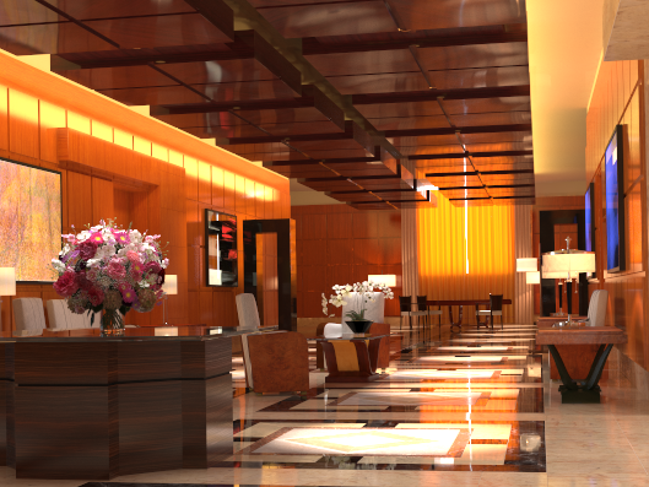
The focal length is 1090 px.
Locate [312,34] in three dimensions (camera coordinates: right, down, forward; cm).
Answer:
(-11, -188, 987)

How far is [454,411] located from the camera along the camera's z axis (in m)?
8.52

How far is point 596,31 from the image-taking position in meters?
13.7

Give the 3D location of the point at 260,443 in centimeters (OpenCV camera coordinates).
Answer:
(-40, 127, 685)

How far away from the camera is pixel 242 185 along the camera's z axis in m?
22.8

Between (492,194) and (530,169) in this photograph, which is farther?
(492,194)

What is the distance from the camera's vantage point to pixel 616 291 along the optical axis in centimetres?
1211

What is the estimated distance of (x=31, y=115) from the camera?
13383 mm

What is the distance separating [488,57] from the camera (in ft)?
35.8

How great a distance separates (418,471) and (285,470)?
0.71 m

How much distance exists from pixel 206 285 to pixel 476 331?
830 cm

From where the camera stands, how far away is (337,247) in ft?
110

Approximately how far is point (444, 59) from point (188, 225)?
912 centimetres

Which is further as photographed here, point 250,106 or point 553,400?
point 250,106

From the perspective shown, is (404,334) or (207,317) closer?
(207,317)

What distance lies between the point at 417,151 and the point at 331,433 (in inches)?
440

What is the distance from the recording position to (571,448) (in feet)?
21.0

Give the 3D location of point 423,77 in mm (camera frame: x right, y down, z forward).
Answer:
(1081, -1799, 11910)

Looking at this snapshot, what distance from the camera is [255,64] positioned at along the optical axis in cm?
1107

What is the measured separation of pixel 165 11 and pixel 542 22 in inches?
230

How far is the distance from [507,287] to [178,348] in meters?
27.3

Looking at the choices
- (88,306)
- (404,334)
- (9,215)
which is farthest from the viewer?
(404,334)

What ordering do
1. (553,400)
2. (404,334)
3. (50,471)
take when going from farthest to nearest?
(404,334) → (553,400) → (50,471)
